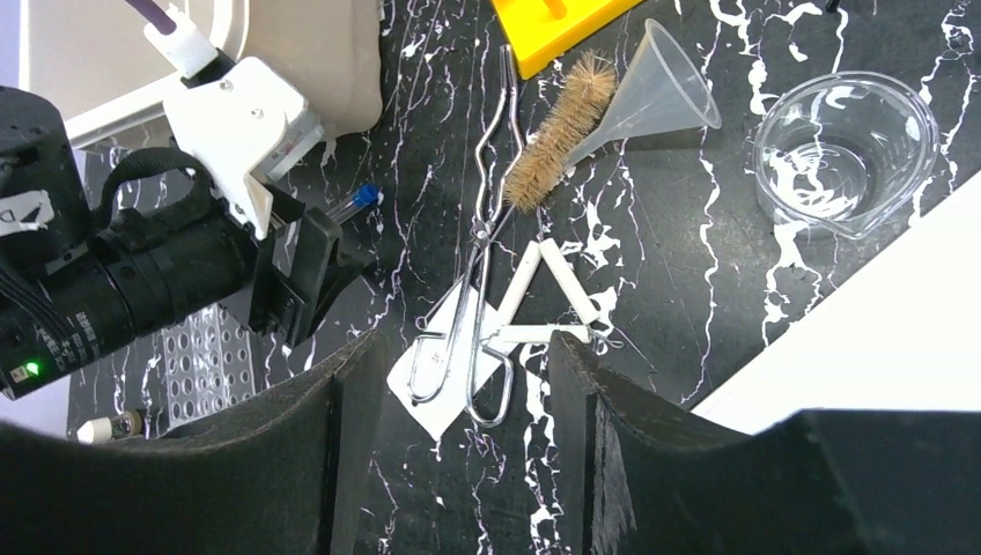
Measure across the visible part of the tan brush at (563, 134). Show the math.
Actual size ≈ 2.4 cm
Edges: (542, 122), (577, 143)
Apparent size = √((577 - 542)² + (143 - 122)²) = 41 px
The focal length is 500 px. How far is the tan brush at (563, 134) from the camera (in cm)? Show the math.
Depth = focal length · actual size / apparent size = 500 · 2.4 / 41 = 29.3 cm
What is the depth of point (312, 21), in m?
0.302
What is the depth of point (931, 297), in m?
0.218
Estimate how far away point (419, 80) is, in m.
0.360
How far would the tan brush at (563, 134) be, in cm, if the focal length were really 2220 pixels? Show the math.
Depth = focal length · actual size / apparent size = 2220 · 2.4 / 41 = 130.0 cm
